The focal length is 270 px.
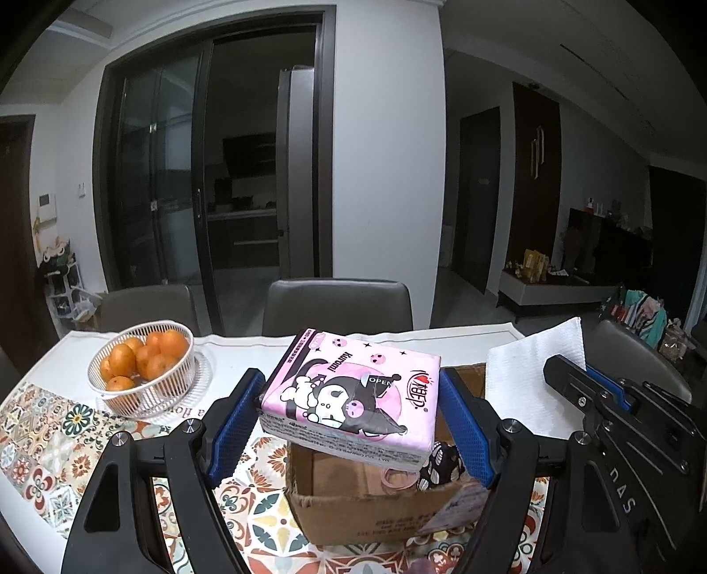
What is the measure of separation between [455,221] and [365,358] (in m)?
3.661

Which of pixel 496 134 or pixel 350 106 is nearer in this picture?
pixel 350 106

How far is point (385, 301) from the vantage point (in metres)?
0.655

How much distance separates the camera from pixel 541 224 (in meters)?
2.123

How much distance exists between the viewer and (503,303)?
2351mm

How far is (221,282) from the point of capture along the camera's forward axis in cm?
276.5

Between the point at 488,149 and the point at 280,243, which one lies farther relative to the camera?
the point at 488,149

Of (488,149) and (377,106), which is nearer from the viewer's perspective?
(377,106)

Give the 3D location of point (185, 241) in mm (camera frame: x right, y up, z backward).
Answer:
(-971, 349, -1368)

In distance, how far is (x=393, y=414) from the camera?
3.55 inches

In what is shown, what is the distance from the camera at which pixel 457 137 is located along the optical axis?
2869mm

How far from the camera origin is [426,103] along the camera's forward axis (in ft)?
3.527

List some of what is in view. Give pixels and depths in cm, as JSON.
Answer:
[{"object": "cardboard box", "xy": [371, 508], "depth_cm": 15.4}, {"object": "desk", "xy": [248, 353], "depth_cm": 54.9}, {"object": "pink tissue pack", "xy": [354, 398], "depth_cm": 9.5}]

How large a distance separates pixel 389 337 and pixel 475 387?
333mm

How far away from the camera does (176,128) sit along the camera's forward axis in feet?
3.524

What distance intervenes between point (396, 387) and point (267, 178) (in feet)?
11.503

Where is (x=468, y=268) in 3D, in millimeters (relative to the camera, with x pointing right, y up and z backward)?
(1446, 389, -3094)

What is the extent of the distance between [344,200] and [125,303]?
1.041 metres
